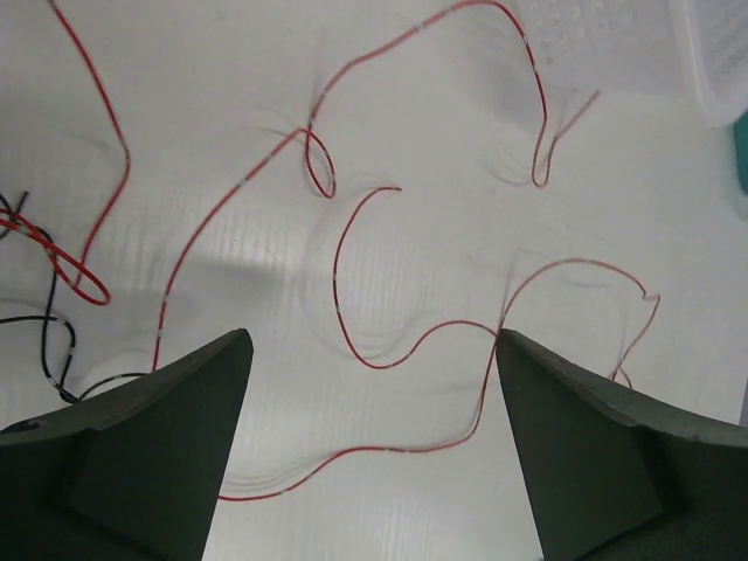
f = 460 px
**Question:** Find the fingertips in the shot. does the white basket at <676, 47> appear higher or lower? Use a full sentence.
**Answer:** In the shot, the white basket at <676, 47> appears higher than the fingertips.

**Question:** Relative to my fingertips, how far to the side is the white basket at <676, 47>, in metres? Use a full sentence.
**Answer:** Taken left-right from the claw, the white basket at <676, 47> is located 0.13 m right.

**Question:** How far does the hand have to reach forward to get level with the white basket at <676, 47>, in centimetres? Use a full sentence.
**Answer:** Counting only the direction the gripper points, the white basket at <676, 47> is ahead of the jaw tips by 12 cm.

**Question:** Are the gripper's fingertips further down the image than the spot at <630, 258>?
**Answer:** Yes.

